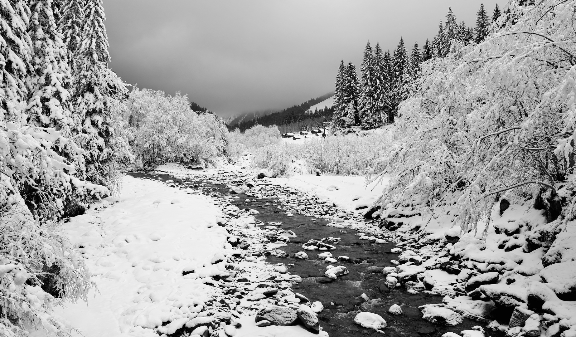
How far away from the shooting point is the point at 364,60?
147 ft

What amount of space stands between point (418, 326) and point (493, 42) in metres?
5.20

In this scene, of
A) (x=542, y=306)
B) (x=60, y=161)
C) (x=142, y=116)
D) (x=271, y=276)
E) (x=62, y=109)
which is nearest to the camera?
(x=60, y=161)

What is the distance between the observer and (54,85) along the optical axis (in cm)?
898

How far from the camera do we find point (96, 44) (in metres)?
11.9

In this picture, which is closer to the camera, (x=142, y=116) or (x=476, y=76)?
(x=476, y=76)

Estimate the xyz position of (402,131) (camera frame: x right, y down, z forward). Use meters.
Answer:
(4.72, -1.53, 11.68)

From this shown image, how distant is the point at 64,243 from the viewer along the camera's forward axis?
12.3 ft

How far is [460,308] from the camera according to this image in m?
5.32

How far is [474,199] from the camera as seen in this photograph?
5121 mm

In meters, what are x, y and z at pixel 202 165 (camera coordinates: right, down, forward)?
(-8.99, -0.31, 29.88)

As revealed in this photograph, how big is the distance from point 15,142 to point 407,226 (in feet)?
34.3

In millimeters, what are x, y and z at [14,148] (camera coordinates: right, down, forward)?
(-2813, -207, 2918)

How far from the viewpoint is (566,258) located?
503cm

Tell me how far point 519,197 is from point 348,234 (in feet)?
16.5

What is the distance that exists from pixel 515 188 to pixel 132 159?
46.2 ft

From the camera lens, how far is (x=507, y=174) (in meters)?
5.66

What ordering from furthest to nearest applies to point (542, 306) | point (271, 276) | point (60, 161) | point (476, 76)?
point (271, 276) > point (476, 76) > point (542, 306) > point (60, 161)

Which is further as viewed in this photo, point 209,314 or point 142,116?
point 142,116

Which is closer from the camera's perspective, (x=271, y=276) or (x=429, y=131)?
(x=271, y=276)

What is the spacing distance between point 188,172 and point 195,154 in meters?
3.86

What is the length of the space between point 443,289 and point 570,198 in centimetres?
285

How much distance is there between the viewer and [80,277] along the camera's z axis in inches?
161
